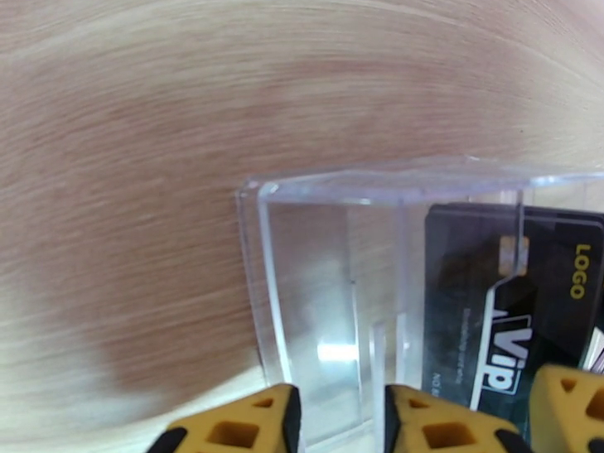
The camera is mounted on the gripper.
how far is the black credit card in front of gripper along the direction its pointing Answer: The black credit card is 1.1 cm ahead.
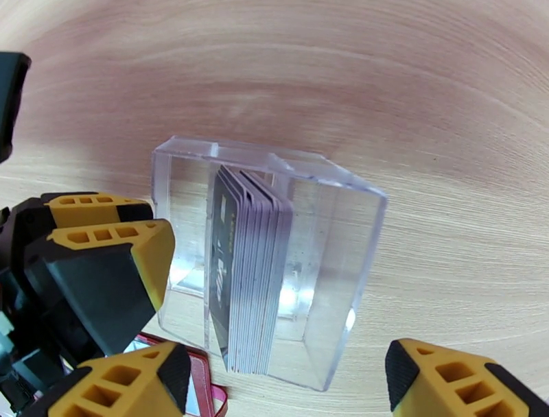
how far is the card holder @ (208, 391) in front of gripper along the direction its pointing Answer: The card holder @ (208, 391) is 6.3 cm ahead.
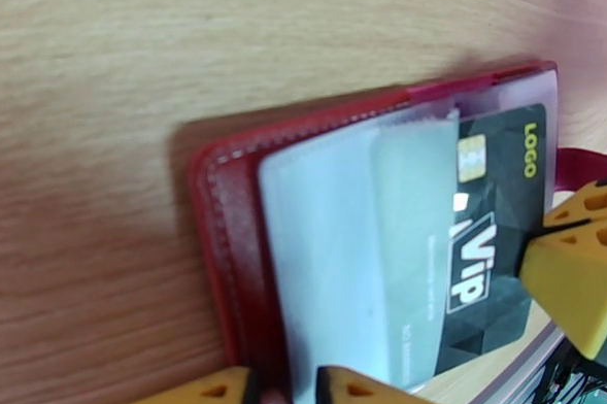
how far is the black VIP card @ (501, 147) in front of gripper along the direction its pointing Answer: The black VIP card @ (501, 147) is 3.6 cm ahead.
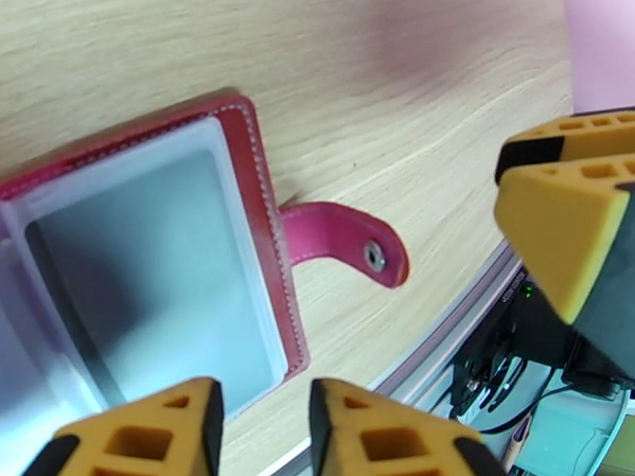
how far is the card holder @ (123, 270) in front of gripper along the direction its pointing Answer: The card holder is 2.8 cm ahead.
